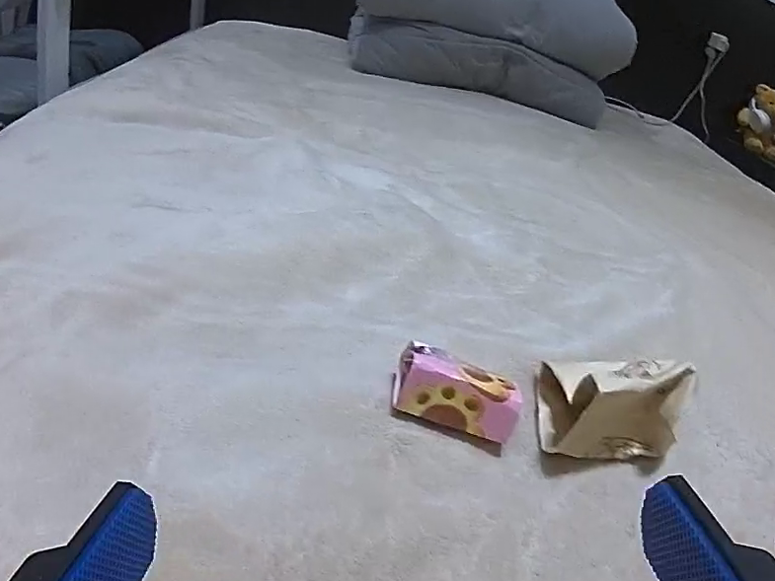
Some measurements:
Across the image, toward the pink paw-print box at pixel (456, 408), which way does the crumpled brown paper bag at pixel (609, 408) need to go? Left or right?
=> left
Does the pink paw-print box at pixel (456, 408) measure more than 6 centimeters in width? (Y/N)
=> N
